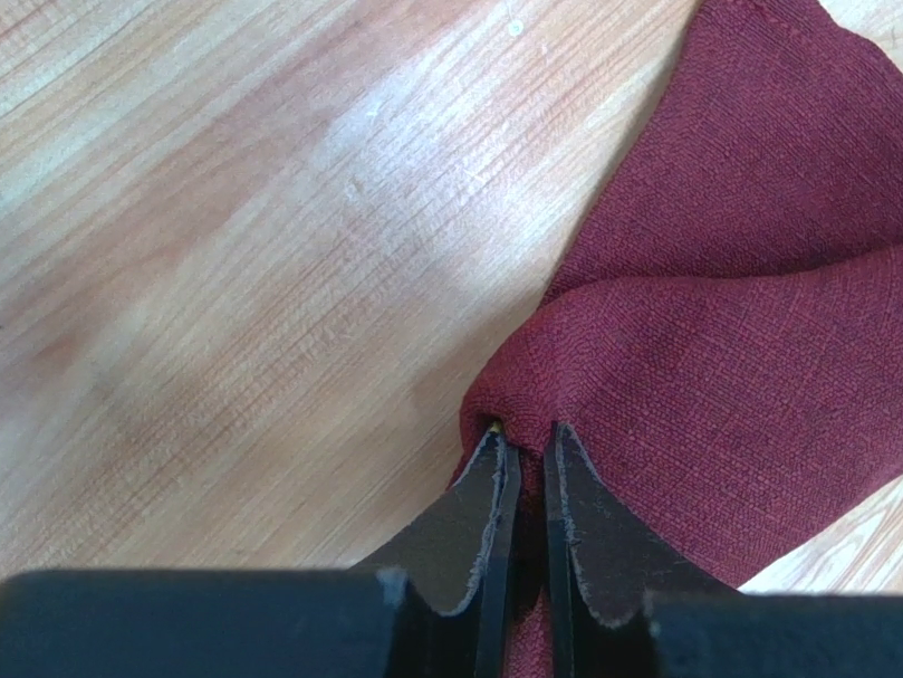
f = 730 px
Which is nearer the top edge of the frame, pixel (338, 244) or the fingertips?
pixel (338, 244)
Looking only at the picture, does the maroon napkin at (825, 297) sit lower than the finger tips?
no
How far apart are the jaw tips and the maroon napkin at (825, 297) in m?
0.078 metres
